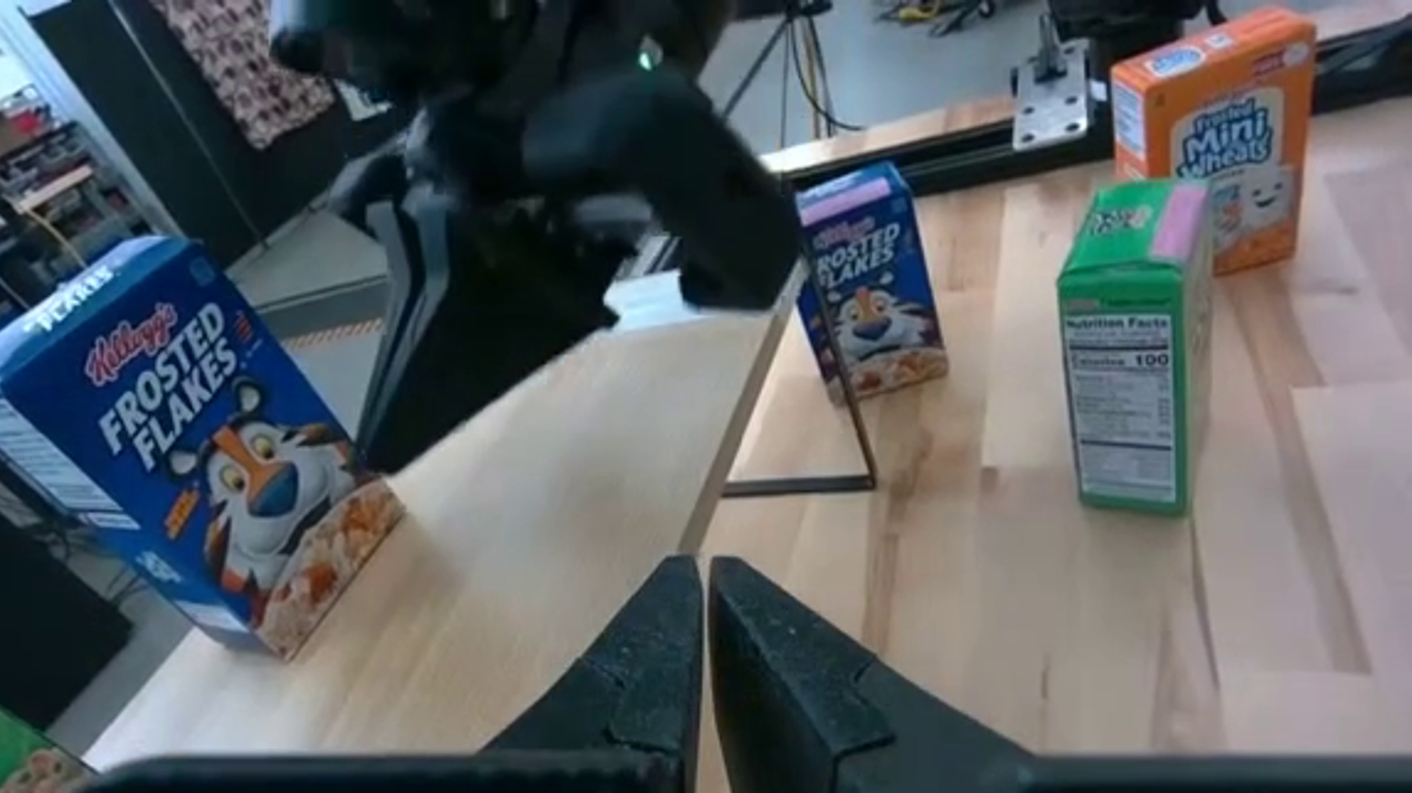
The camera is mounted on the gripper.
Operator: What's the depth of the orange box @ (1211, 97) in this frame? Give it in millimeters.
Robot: 385
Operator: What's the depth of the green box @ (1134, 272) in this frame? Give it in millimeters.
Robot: 283
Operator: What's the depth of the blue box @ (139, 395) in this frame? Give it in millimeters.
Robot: 226
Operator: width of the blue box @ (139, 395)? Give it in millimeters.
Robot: 77
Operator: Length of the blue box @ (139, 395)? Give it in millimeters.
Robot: 125
